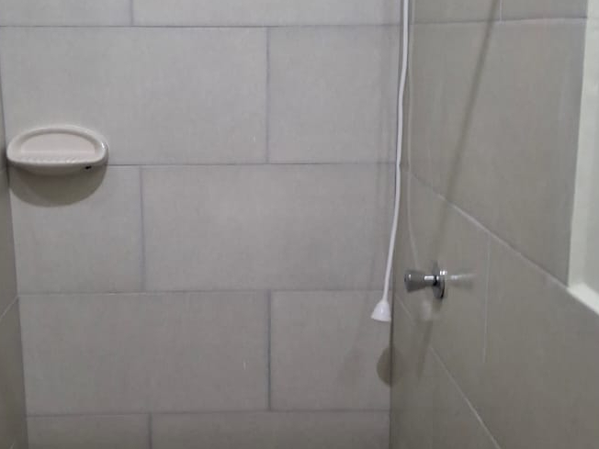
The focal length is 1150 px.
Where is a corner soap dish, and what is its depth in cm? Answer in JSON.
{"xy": [57, 150], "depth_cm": 223.9}
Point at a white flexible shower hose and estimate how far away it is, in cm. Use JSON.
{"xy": [401, 90], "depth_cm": 217.3}
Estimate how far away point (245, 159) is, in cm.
226.5
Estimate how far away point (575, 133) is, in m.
1.507
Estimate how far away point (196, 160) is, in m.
2.262
